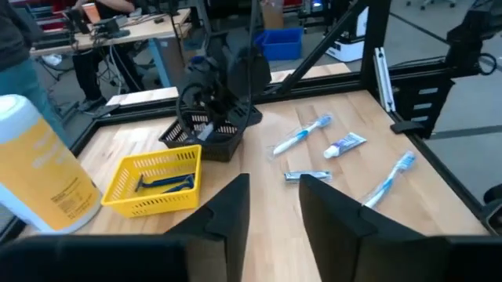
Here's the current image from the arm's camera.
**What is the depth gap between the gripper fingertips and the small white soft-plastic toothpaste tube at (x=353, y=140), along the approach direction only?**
370mm.

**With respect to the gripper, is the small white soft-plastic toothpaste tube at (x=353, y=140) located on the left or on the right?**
Right for the small white soft-plastic toothpaste tube at (x=353, y=140).

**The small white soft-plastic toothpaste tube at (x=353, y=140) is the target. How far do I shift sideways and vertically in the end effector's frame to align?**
In the gripper's own frame, pointing the fingers straight at the small white soft-plastic toothpaste tube at (x=353, y=140) calls for a shift of 184mm to the right and 108mm down.

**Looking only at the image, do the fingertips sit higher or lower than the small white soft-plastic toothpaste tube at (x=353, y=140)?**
In the image, the fingertips appear lower than the small white soft-plastic toothpaste tube at (x=353, y=140).

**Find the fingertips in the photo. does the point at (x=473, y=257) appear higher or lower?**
The point at (x=473, y=257) is lower in the photo.

